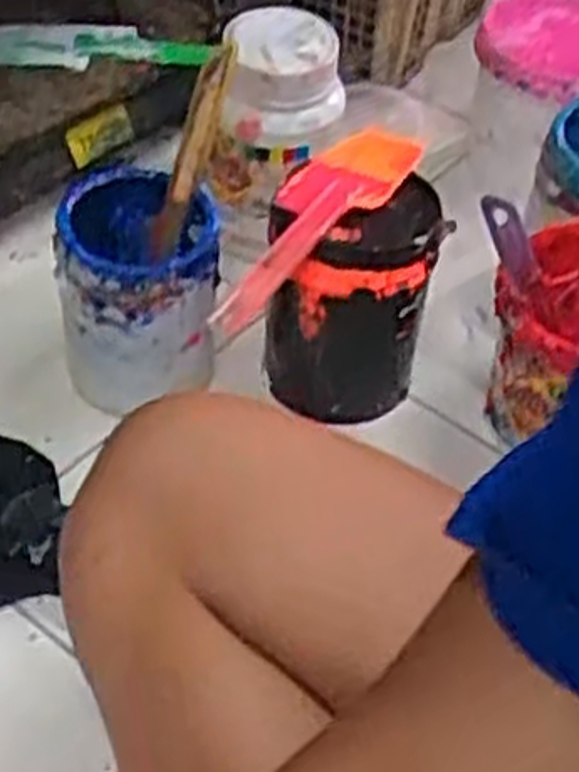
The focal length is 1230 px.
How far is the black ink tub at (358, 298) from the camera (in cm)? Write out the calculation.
Endpoints: (410, 174), (338, 425)
Real span ≈ 17.3 cm
Span in pixels = sqrt((410 - 338)^2 + (425 - 174)^2) = 261 px
Depth = focal length * real span / span in pixels = 1230 * 17.3 / 261 = 81.5 cm
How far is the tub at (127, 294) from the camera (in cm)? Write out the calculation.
Endpoints: (124, 163), (124, 415)
Real span ≈ 16.6 cm
Span in pixels = 415 - 163 = 252 px
Depth = focal length * real span / span in pixels = 1230 * 16.6 / 252 = 81.0 cm
